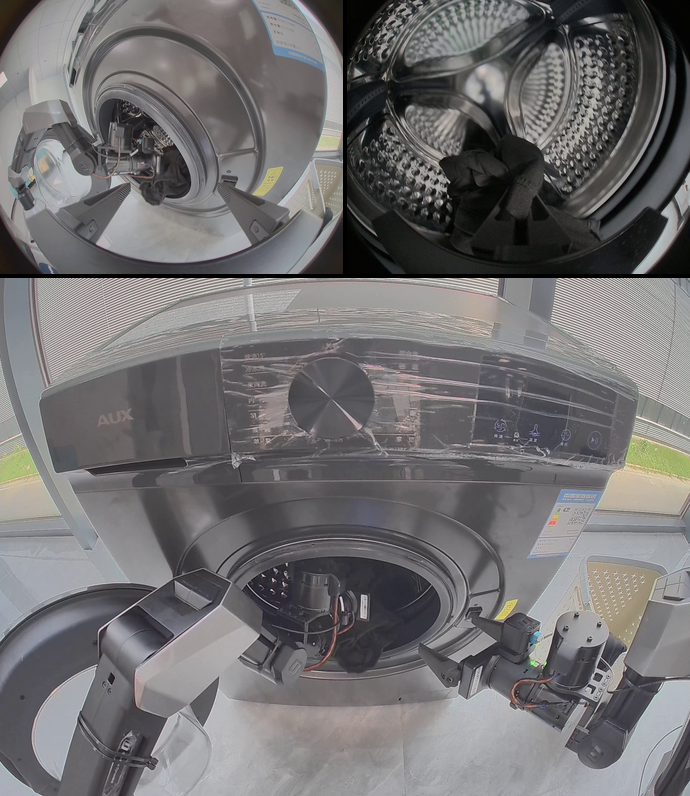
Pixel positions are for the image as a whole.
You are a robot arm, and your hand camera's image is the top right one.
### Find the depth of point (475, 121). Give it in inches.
Roughly 7.4 in.

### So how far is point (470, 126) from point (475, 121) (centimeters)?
Roughly 1.7 cm.

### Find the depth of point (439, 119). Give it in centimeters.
Roughly 16.7 cm.

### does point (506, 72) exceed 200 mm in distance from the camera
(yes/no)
No.

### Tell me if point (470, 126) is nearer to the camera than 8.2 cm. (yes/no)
No.

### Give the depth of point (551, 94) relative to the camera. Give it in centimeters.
Roughly 23.2 cm.

